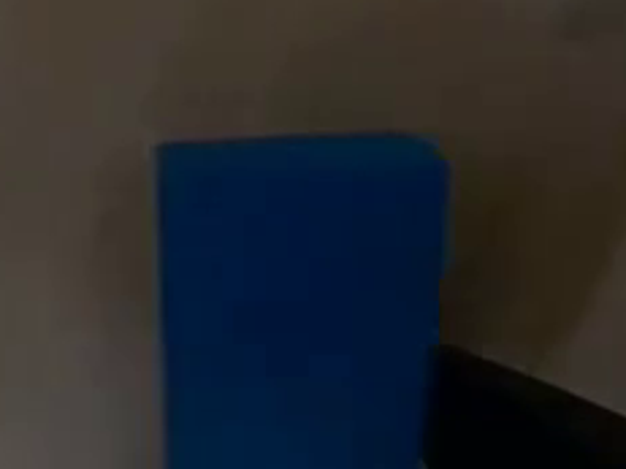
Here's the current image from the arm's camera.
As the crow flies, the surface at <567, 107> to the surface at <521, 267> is 20 mm.
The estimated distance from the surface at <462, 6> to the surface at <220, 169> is 34 mm.
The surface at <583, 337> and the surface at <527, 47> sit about 38 mm from each other.
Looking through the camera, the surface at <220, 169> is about 92 mm away.
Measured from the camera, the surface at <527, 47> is 108 mm away.
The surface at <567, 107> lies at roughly 111 mm from the camera.
